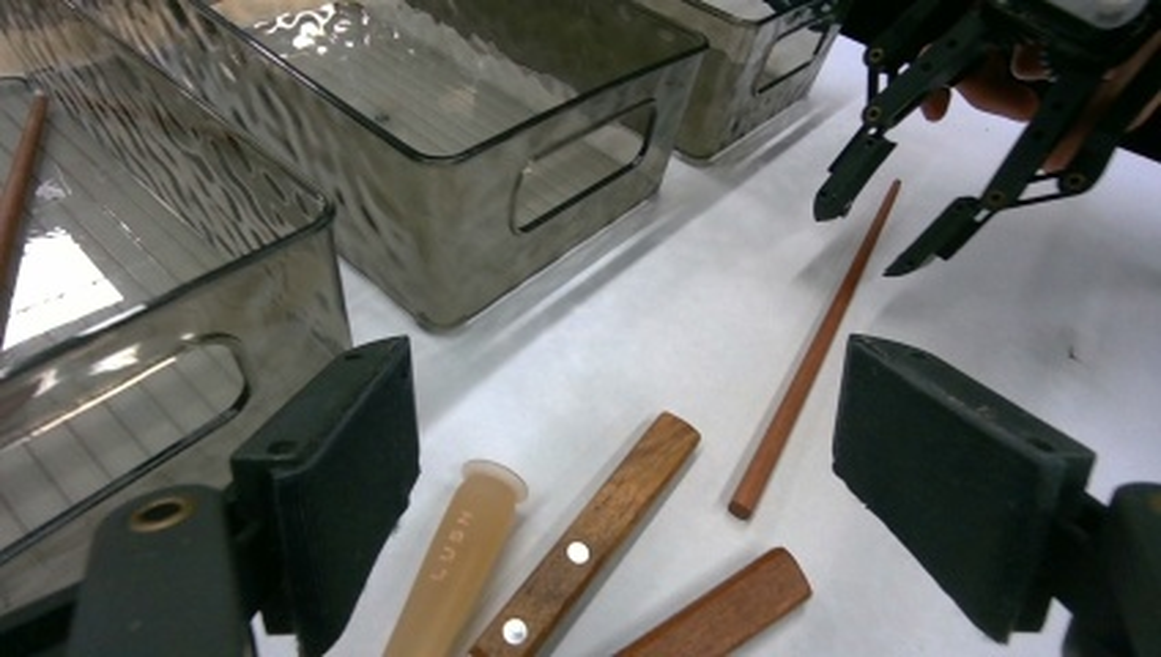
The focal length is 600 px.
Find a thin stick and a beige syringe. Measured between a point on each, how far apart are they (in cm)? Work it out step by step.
Thin stick: at (748, 491), depth ≈ 19.2 cm
Beige syringe: at (469, 540), depth ≈ 15.8 cm
Offset in the image plane ≈ 8.4 cm
Depth offset = 19.2 − 15.8 = 3.4 cm
Straight-line distance = √(offset in the image plane² + depth offset²) = √(8.4² + 3.4²) = 9.1 cm
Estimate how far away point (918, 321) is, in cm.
27.0
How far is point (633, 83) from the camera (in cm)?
21.7
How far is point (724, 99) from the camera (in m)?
0.30
